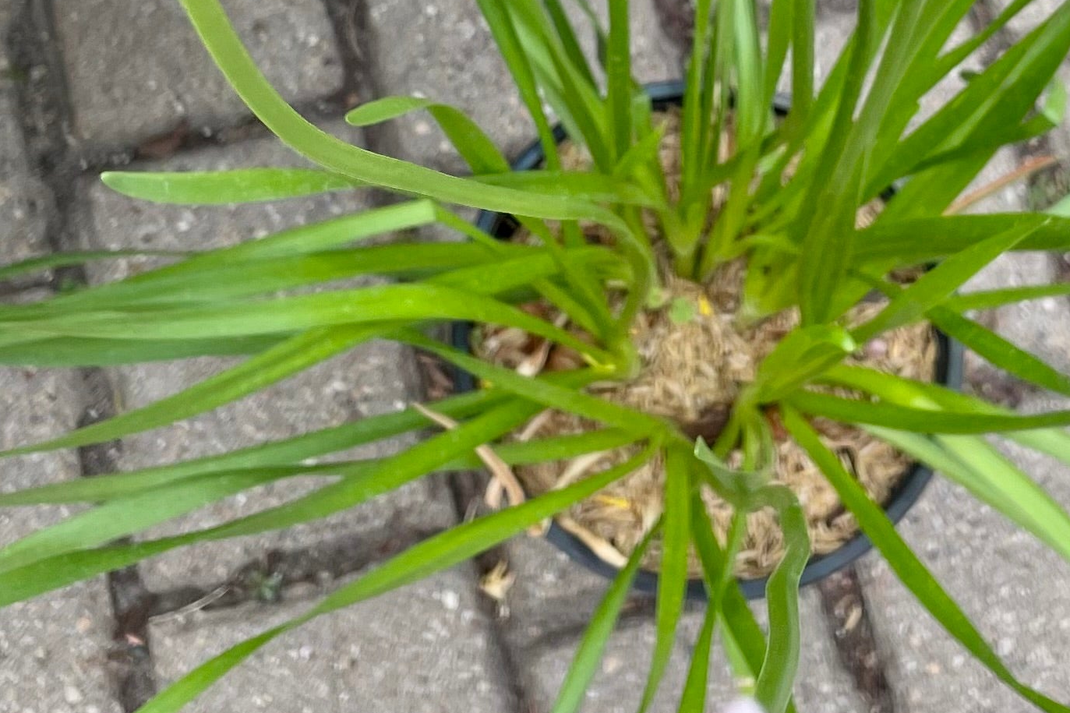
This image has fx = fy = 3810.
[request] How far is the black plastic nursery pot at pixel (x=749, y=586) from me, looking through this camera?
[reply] Along the camera's viewing axis, the black plastic nursery pot at pixel (x=749, y=586) is 1.31 meters out.
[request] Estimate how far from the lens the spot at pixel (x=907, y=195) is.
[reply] Looking through the camera, the spot at pixel (x=907, y=195) is about 1.19 meters away.
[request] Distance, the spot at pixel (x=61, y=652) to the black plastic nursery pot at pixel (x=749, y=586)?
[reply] The segment joining the spot at pixel (x=61, y=652) and the black plastic nursery pot at pixel (x=749, y=586) has a length of 0.26 meters.
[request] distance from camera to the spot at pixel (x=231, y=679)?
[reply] Measured from the camera, the spot at pixel (x=231, y=679) is 1.39 meters away.
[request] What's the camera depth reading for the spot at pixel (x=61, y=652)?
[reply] Relative to the camera, the spot at pixel (x=61, y=652) sits at a depth of 1.39 meters.
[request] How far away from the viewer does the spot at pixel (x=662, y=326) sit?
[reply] Seen from the camera, the spot at pixel (x=662, y=326) lies at a depth of 1.31 meters.
